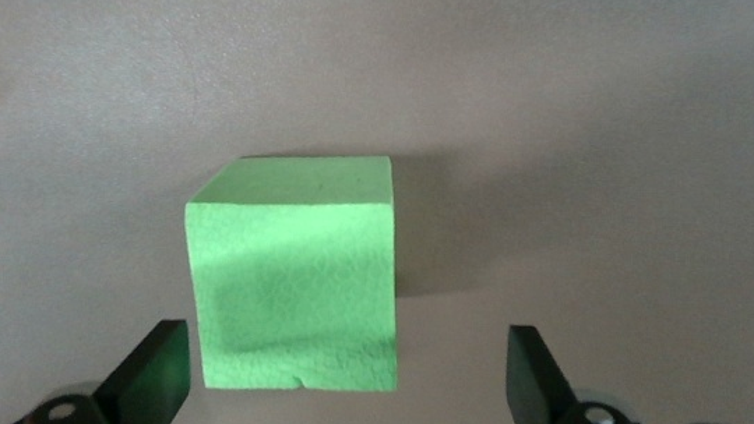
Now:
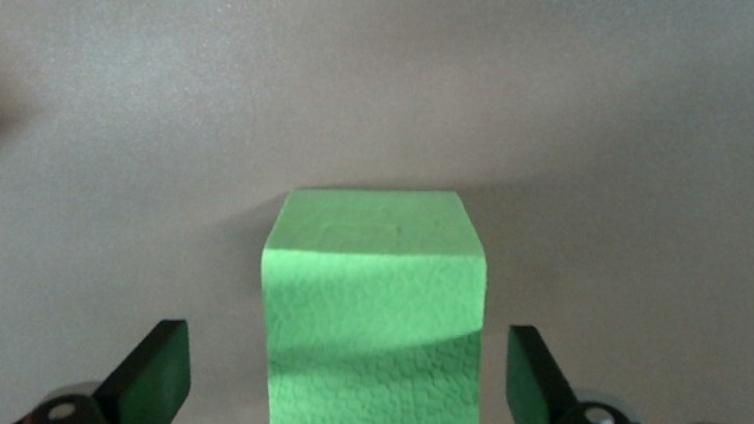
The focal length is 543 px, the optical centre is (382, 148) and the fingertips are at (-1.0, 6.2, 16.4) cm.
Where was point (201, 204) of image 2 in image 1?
[151, 175]
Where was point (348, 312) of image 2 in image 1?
[268, 259]
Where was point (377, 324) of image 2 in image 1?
[295, 270]
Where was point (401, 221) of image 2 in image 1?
[326, 179]
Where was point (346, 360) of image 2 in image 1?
[270, 306]
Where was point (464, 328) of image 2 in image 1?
[376, 272]
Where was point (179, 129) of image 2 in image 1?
[127, 104]
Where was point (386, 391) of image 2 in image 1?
[308, 335]
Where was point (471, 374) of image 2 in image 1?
[387, 317]
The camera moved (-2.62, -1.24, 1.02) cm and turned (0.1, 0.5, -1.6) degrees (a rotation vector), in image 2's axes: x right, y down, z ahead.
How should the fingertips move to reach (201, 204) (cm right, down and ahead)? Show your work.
Same point in image 1: (151, 175)
Lens distortion: small
With the camera's turn undone = (151, 175) rotated by (-0.1, -0.5, 1.6) degrees = (145, 170)
Disparity in x = 145 - 201 = -56 px
Pixels from centre = 145 - 382 = -237 px
Depth = (focal length * move right - pixels from centre * move ahead) / disparity = (543 * (-2.62) - (-237) * 1.02) / (-56) = (-1422.66 - (-241.74)) / (-56) = -1180.92 / (-56) = 21.1 cm
Right of the camera = (x - centre x) * depth / focal length = (201 - 382) * 21.1 / 543 = -7.0 cm
Down from the camera = (y - centre y) * depth / focal length = (204 - 148) * 21.1 / 543 = 2.2 cm
Offset = (right, down, depth) - fingertips = (-7.0, 2.2, 21.1) - (-1.0, 6.2, 16.4) = (-6.0, -4.0, 4.7) cm
If I closed now, would that point be between the fingertips? no
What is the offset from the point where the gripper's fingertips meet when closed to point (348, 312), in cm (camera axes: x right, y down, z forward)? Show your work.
Same point in image 1: (268, 259)
Lens distortion: small
With the camera's turn undone = (268, 259) rotated by (-0.1, -0.5, 1.6) degrees = (260, 257)
Disparity in x = 260 - 348 = -88 px
Pixels from centre = 260 - 382 = -122 px
Depth = (focal length * move right - pixels from centre * move ahead) / disparity = (543 * (-2.62) - (-122) * 1.02) / (-88) = (-1422.66 - (-124.44)) / (-88) = -1298.22 / (-88) = 14.8 cm
Right of the camera = (x - centre x) * depth / focal length = (348 - 382) * 14.8 / 543 = -0.9 cm
Down from the camera = (y - centre y) * depth / focal length = (312 - 148) * 14.8 / 543 = 4.5 cm
Offset = (right, down, depth) - fingertips = (-0.9, 4.5, 14.8) - (-1.0, 6.2, 16.4) = (0.1, -1.7, -1.6) cm
If I closed now, would that point be between the fingertips? no
